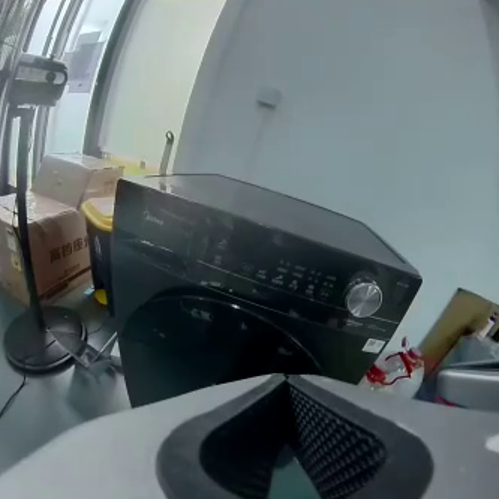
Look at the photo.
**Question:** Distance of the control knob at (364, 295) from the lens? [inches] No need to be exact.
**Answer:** 14

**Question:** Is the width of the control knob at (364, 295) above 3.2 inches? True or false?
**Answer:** False

